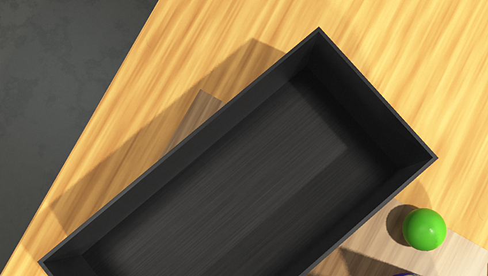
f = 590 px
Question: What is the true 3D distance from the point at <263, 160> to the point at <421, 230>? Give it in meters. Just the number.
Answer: 0.111

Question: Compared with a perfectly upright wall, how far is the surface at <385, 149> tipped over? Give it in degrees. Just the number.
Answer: 1

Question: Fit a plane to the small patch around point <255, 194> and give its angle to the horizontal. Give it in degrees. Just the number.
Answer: 0

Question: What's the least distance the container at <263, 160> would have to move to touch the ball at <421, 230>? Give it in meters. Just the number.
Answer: 0.022

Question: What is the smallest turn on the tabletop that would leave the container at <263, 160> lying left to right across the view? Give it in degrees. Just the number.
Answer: 40

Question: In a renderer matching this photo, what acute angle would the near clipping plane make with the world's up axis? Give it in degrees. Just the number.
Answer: 82

